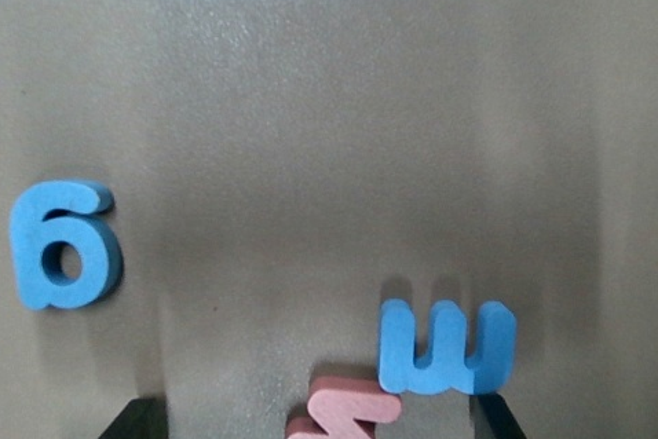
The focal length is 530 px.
How far to the side of the end effector does the blue letter at (x=46, y=222) lie?
A: 66 millimeters right B: 66 millimeters left
-> B
To point my fingers straight at the blue letter at (x=46, y=222), up or down in my image?
A: up B: down
-> A
